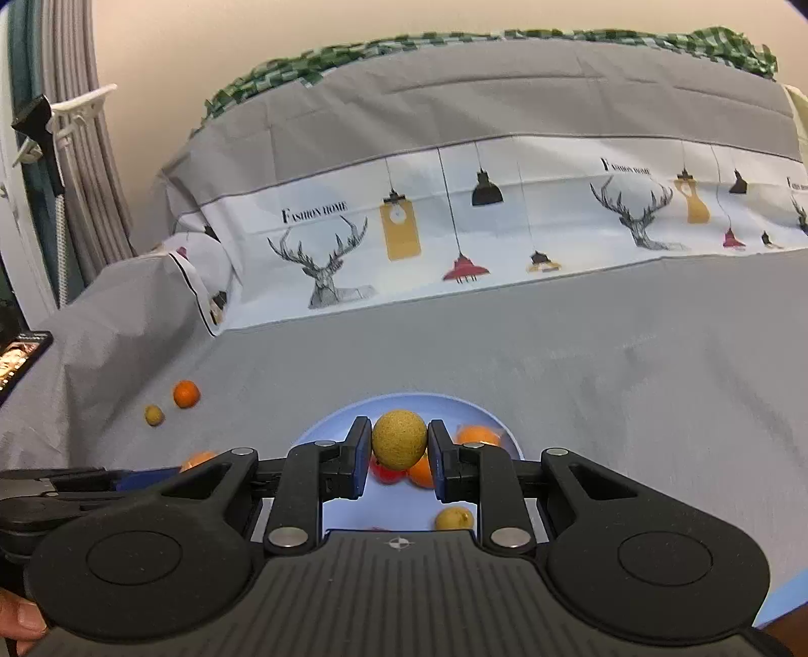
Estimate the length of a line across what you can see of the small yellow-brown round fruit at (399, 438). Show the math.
Real size ≈ 2.2 cm
Edge pixels: (399, 410), (399, 470)
Apparent size = 470 − 410 = 60 px
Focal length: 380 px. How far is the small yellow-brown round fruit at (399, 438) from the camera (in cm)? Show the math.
Distance from the camera = focal length × real size / apparent size = 380 × 2.2 / 60 = 13.9 cm
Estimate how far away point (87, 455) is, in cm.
32.3
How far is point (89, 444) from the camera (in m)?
0.330
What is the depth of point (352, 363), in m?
0.473
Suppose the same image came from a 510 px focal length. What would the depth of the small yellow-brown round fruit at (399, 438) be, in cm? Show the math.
Distance from the camera = focal length × real size / apparent size = 510 × 2.2 / 60 = 18.7 cm
